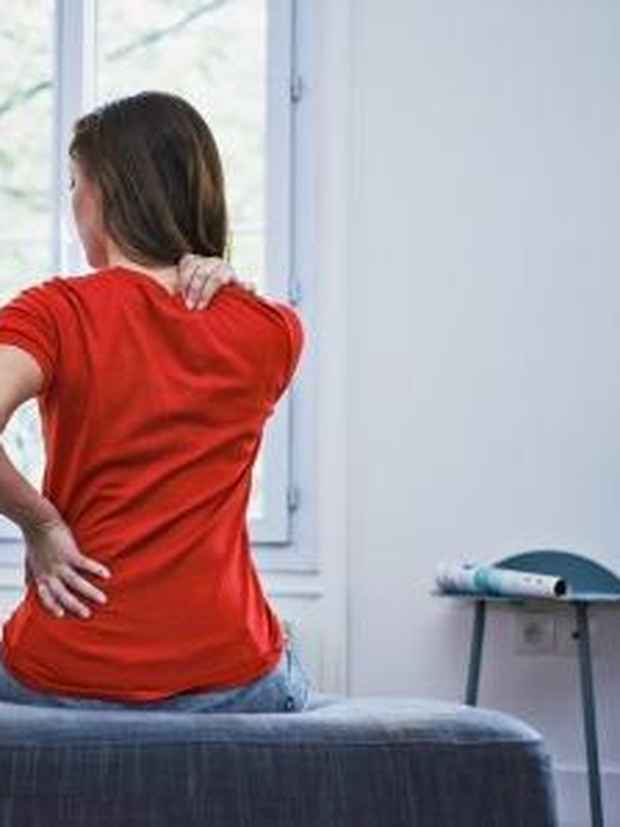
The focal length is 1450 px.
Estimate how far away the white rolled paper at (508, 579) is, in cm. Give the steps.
Edges: (435, 577), (566, 585)
True span ≈ 26.1 cm
Apparent span = √((566 - 435)² + (585 - 577)²) = 131 px
Depth = focal length × true span / apparent span = 1450 × 26.1 / 131 = 288.9 cm
